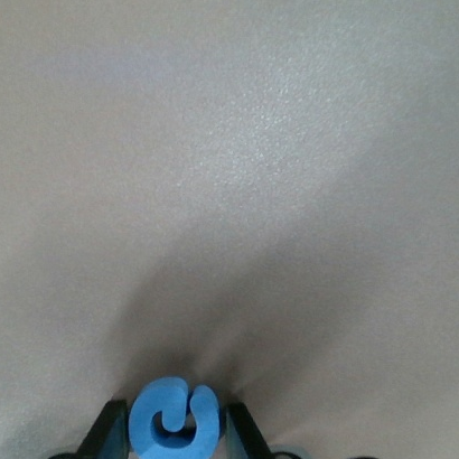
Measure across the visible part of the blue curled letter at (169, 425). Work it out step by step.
True span: about 3.1 cm
Opposite edges: (129, 425), (218, 425)
Apparent span = 218 - 129 = 89 px
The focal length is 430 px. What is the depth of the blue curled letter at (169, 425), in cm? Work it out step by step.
Distance from the camera = focal length * true span / apparent span = 430 * 3.1 / 89 = 15.0 cm
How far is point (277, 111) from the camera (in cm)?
14.5
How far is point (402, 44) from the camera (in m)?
0.142
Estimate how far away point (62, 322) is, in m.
0.154
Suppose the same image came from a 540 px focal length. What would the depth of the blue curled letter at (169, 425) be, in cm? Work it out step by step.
Distance from the camera = focal length * true span / apparent span = 540 * 3.1 / 89 = 18.8 cm
